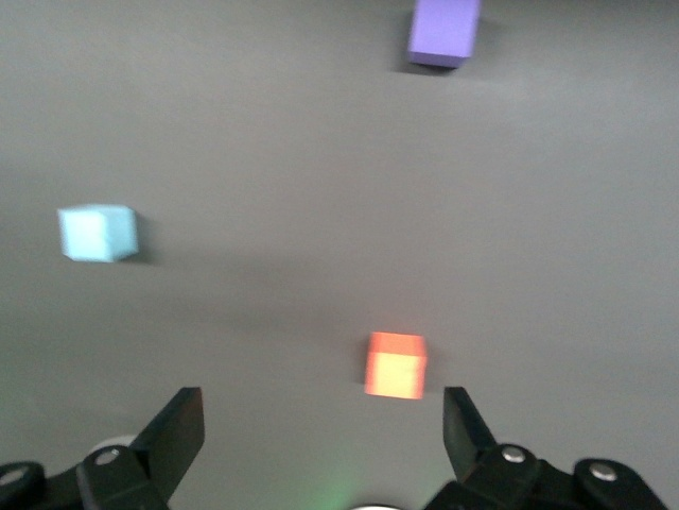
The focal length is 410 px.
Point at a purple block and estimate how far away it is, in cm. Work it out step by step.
Pixel: (444, 23)
Edge pixels: (412, 27), (474, 35)
Apparent size = √((474 − 412)² + (35 − 27)²) = 63 px
True size ≈ 6.5 cm
Depth = focal length × true size ÷ apparent size = 410 × 6.5 ÷ 63 = 42.3 cm
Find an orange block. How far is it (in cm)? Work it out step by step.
Pixel: (397, 356)
Edge pixels: (393, 397), (399, 333)
Apparent size = √((399 − 393)² + (397 − 333)²) = 64 px
True size ≈ 8.4 cm
Depth = focal length × true size ÷ apparent size = 410 × 8.4 ÷ 64 = 53.8 cm
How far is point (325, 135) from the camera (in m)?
0.52
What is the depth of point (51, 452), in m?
0.69
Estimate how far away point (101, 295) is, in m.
0.61
